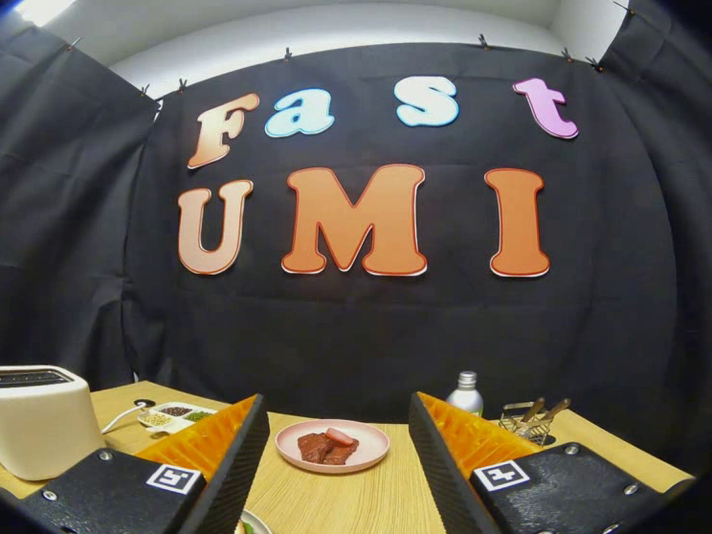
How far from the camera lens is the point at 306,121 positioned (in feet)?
2.952

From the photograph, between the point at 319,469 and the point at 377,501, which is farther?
the point at 319,469

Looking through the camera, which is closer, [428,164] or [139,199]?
[428,164]

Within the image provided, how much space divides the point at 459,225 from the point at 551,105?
0.583m

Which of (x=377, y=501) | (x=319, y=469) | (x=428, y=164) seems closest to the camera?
(x=377, y=501)

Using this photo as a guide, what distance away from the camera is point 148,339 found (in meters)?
0.984

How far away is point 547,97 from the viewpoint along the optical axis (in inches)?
28.00

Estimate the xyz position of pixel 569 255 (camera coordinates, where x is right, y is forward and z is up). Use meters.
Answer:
(0.541, 0.659, 0.036)

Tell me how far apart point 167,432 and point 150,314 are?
28.85 inches

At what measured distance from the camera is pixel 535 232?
69.2 centimetres

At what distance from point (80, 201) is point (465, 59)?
5.004ft

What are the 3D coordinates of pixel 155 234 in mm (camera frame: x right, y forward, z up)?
(-760, 1016, 144)

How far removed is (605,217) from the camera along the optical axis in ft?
2.091

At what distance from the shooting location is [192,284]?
940mm

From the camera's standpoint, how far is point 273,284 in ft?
2.798

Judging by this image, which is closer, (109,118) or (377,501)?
(377,501)

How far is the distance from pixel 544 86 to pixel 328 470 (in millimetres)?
1263

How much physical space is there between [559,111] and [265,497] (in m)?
1.245

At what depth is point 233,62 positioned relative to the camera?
108.5 cm

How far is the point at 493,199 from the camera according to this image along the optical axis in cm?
72.8

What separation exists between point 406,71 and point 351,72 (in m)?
0.191

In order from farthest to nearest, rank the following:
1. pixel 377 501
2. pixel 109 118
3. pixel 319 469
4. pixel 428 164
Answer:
1. pixel 109 118
2. pixel 428 164
3. pixel 319 469
4. pixel 377 501

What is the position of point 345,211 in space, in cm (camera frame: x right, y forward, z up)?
(-2.6, 81.9, 16.7)
